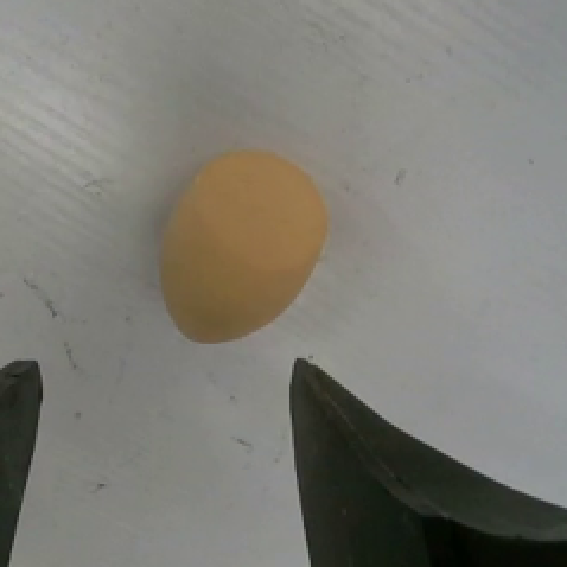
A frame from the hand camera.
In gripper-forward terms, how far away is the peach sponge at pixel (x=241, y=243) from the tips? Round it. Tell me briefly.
Approximately 4 cm.
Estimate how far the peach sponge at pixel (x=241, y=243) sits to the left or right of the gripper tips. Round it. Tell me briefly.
Maybe 2 cm right.
